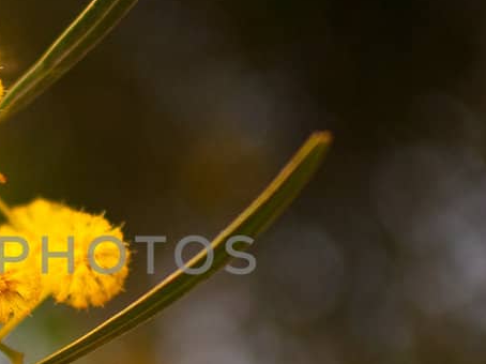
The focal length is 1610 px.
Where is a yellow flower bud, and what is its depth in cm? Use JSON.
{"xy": [74, 252], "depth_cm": 18.3}
